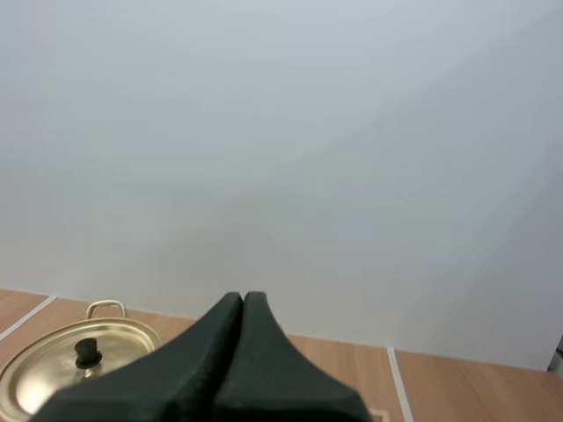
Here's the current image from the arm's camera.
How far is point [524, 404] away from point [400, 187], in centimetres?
~36.0 centimetres.
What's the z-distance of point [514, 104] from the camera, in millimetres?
~434 millimetres.
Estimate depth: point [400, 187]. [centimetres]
~48.5 centimetres.
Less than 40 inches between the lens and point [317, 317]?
Yep.
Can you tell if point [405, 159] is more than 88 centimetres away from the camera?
Nope.
